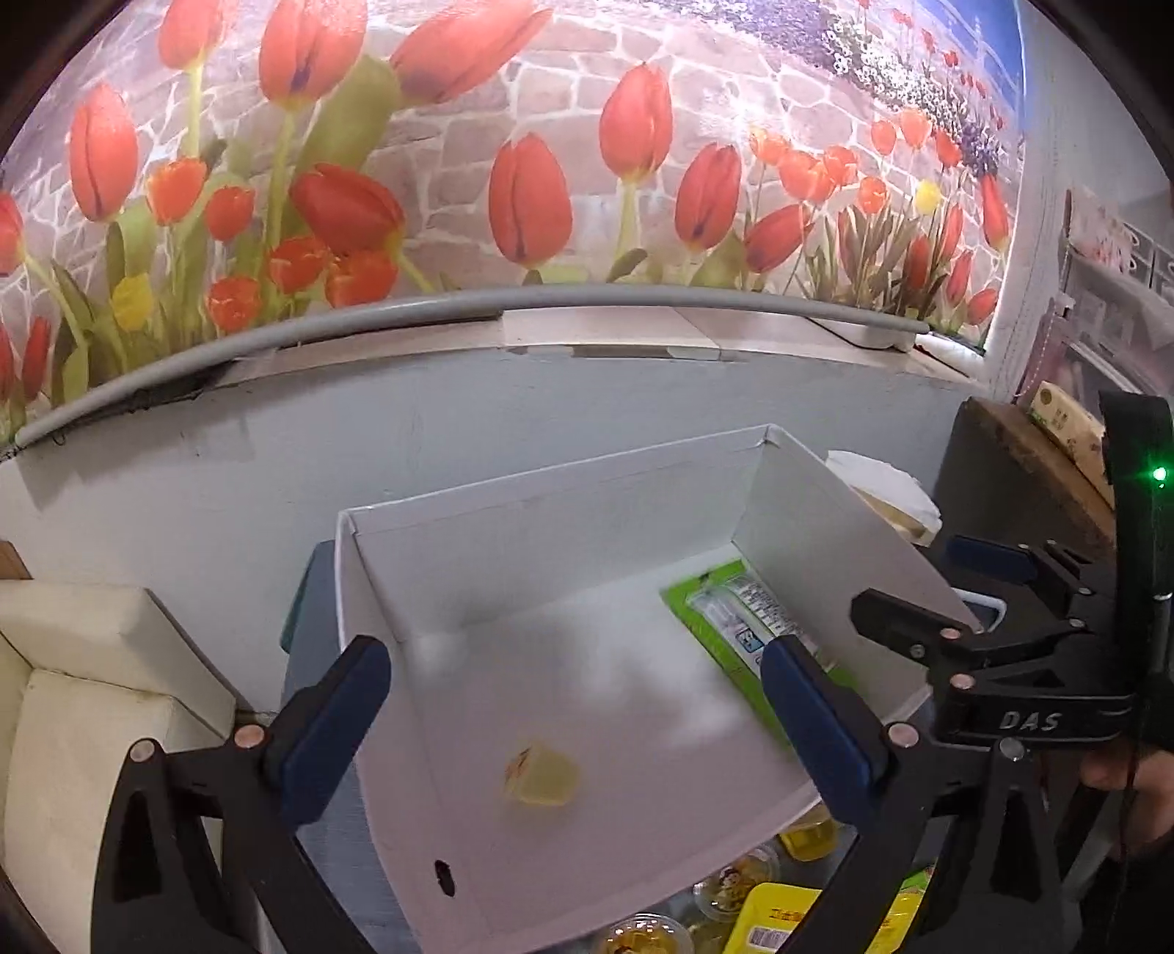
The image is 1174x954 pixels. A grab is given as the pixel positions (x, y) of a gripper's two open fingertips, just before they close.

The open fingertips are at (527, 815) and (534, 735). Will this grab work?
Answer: Yes

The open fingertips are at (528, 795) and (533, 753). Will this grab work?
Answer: No

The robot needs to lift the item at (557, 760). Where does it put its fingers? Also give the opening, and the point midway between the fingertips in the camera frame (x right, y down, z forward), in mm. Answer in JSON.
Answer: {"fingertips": [[538, 831], [542, 720]], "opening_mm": 69, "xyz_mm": [-21, 148, 218]}

